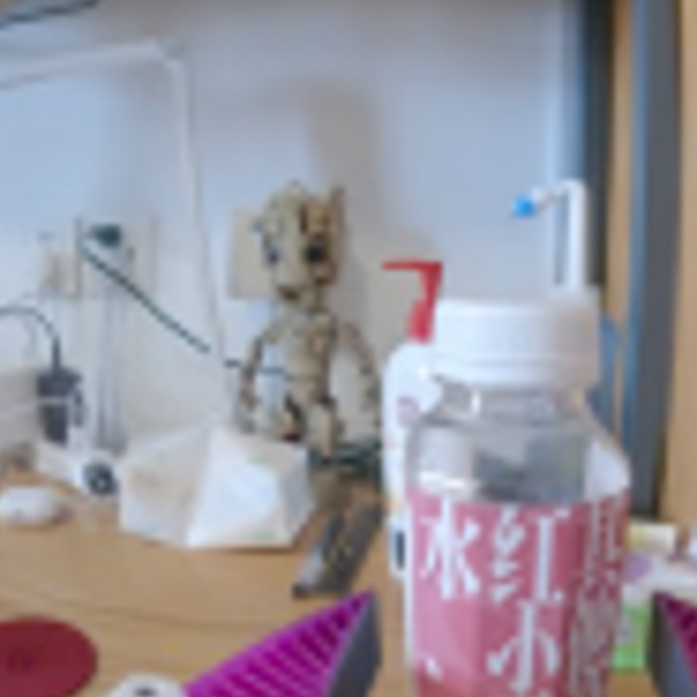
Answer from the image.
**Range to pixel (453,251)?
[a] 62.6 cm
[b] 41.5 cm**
a

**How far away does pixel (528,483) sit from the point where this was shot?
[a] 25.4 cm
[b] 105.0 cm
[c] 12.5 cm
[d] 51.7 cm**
c

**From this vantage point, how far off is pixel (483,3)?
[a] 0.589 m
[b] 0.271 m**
a

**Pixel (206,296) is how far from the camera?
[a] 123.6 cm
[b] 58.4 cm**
b

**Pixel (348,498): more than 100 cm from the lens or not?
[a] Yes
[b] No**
b

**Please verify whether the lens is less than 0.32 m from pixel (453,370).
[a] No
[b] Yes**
b

